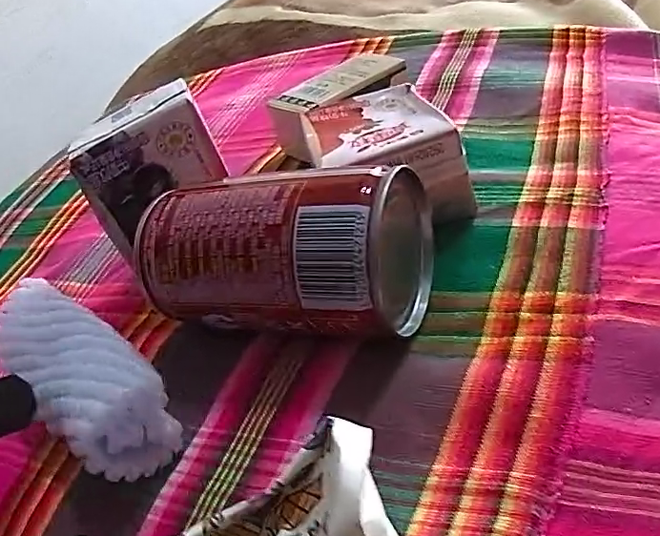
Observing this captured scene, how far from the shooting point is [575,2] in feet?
1.841

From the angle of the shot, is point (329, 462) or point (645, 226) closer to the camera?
point (329, 462)

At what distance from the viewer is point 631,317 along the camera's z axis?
157 millimetres

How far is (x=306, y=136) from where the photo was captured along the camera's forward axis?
0.229 metres

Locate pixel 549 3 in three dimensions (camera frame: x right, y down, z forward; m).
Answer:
(0.243, -0.319, 0.599)

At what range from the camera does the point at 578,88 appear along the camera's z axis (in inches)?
11.02

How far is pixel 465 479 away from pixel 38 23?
4.777 ft

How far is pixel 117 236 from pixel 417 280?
115 mm

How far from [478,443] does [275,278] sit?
70mm

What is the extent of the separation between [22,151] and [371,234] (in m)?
1.314

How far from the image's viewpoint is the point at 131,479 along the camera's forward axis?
163 millimetres

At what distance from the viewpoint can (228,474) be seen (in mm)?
155

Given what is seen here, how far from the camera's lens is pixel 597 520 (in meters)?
0.114

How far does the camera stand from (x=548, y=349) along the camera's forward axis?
15.7 centimetres

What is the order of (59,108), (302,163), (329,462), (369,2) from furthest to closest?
(59,108), (369,2), (302,163), (329,462)

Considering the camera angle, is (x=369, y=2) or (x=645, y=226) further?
(x=369, y=2)

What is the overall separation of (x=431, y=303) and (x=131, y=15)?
1.551m

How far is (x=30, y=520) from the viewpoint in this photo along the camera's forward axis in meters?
0.163

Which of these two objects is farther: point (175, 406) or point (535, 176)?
point (535, 176)

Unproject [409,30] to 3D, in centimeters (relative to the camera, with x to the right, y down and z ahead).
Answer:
(8.1, -25.6, 58.8)

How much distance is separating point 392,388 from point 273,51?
0.514 meters

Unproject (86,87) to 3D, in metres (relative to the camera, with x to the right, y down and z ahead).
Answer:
(-0.596, -0.484, 1.352)

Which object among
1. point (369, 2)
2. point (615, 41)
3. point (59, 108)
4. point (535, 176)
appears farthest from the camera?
point (59, 108)
